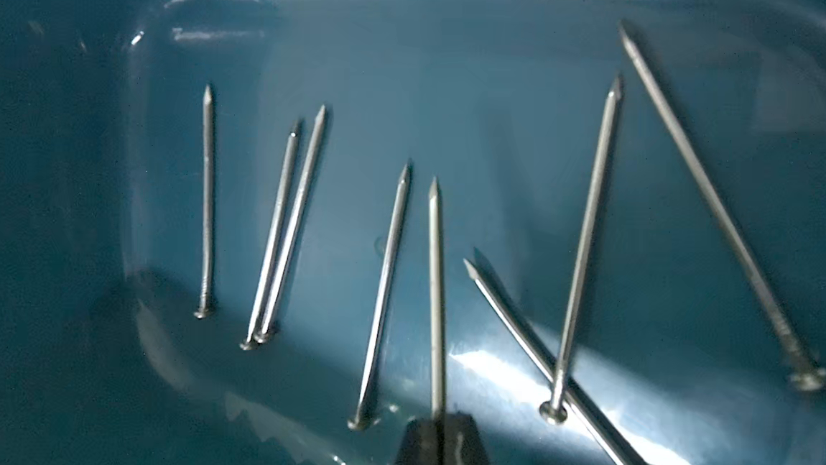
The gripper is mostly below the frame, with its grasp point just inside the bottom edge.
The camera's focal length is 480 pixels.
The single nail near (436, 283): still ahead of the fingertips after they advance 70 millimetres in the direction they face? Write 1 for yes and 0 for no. 0
